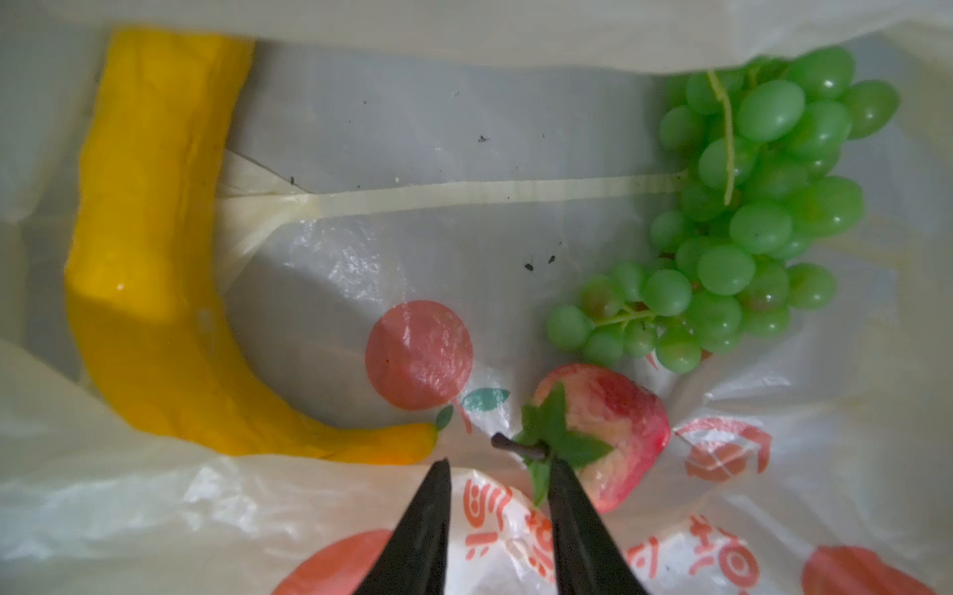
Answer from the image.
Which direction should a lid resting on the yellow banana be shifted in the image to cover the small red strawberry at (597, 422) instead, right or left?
right
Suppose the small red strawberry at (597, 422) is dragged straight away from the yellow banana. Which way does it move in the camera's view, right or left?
right
